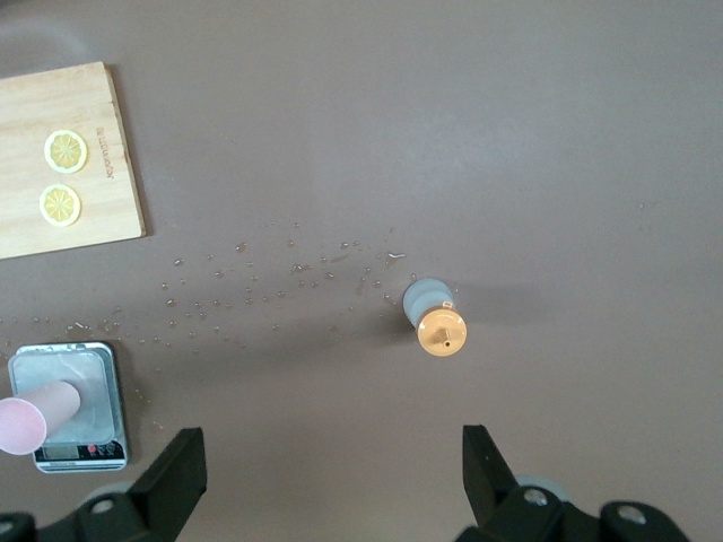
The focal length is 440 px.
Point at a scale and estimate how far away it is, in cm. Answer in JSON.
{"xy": [88, 445], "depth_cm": 65.9}
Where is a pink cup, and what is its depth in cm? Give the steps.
Position in the image: (31, 417)
Edge pixels: (29, 391), (45, 438)
Span in pixels = sqrt((45 - 29)**2 + (438 - 391)**2) = 50 px
Actual span ~ 6.5 cm
Depth = focal length * actual span / span in pixels = 440 * 6.5 / 50 = 57.2 cm
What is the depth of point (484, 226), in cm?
61.1
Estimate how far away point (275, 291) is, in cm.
63.8
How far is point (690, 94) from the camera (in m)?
0.572
